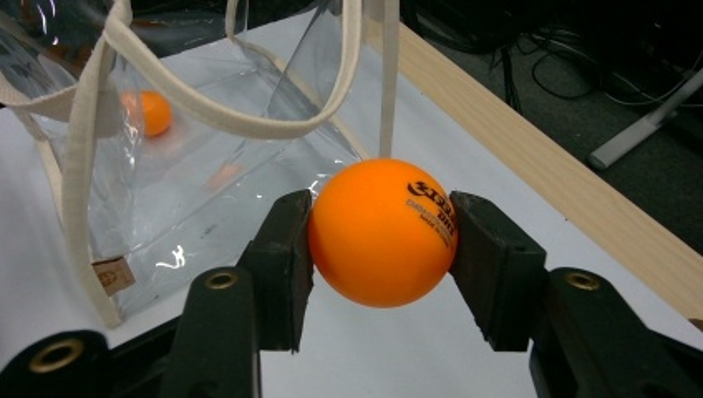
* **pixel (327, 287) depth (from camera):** 27.9 centimeters
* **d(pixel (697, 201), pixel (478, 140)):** 125.5 centimeters
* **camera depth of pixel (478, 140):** 40.3 centimeters
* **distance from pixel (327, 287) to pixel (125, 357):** 22.1 centimeters
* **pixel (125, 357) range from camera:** 6.3 centimeters
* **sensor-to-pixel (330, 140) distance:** 36.3 centimeters
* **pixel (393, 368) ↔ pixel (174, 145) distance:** 27.8 centimeters
